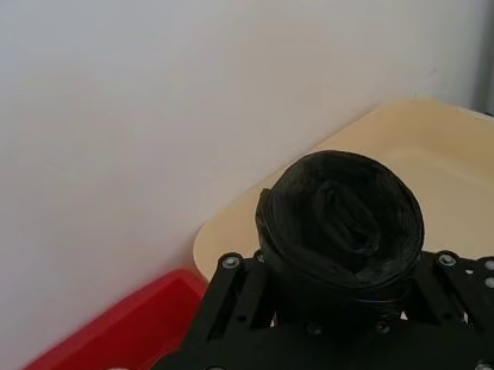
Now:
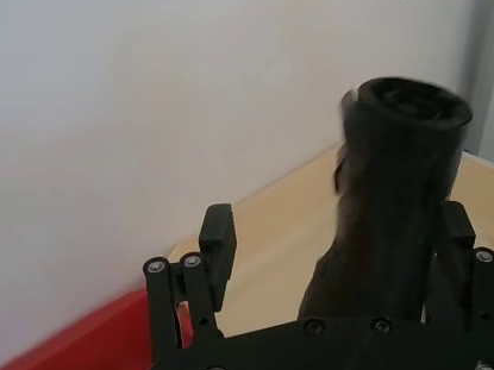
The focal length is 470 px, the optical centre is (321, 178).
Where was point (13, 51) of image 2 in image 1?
[22, 40]
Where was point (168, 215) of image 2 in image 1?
[192, 199]
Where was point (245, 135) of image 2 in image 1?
[265, 112]
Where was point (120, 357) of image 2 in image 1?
[154, 342]
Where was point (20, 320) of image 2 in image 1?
[54, 311]
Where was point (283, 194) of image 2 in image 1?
hidden
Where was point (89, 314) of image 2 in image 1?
[121, 301]
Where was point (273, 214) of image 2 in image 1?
hidden
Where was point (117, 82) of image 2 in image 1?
[130, 66]
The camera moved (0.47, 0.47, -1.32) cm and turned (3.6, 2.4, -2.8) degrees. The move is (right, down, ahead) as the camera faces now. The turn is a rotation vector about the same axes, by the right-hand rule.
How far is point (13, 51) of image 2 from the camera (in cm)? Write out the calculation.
Same point in image 1: (22, 40)
Lens distortion: small
With the camera's turn undone = (22, 40) rotated by (-3.6, -2.4, 2.8) degrees = (6, 53)
Shift in x = 6 − 13 = -7 px, too small to triangulate
Estimated depth ≈ 27.1 cm
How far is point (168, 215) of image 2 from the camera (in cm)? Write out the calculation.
Same point in image 1: (192, 199)
Lens distortion: small
With the camera's turn undone = (192, 199) rotated by (-3.6, -2.4, 2.8) degrees = (168, 222)
Shift in y = 222 − 215 = 7 px, too small to triangulate
Estimated depth ≈ 41.7 cm
